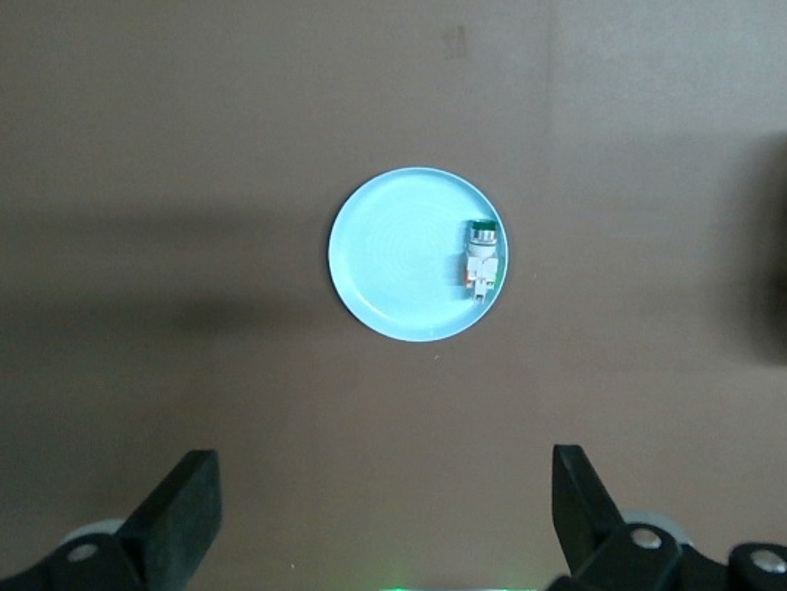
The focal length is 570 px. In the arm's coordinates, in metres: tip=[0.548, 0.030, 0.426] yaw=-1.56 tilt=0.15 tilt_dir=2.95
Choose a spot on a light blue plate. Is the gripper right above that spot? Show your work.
Light blue plate: at (398, 234)
Spot straight below the gripper: (427, 208)
Offset right in the image: about -0.030 m
Offset up in the image: about -0.027 m
Image right, in the arm's axes = (cos(yaw), sin(yaw)) = (cos(-1.56), sin(-1.56)) = (0.011, -1.000)
Image up, in the arm's axes = (-sin(yaw), cos(yaw)) = (1.000, 0.011)
Move = offset right * image right + offset up * image up = -0.030 * (0.011, -1.000) + (-0.027) * (1.000, 0.011) = (-0.027, 0.030) m
Target = tip + move = (0.548, 0.030) + (-0.027, 0.030) = (0.521, 0.060) m
Distance to move = sqrt((-0.027)^2 + 0.030^2) = 0.040 m
Lined up (within 0.02 m)? 0.040 >= 0.02, so no
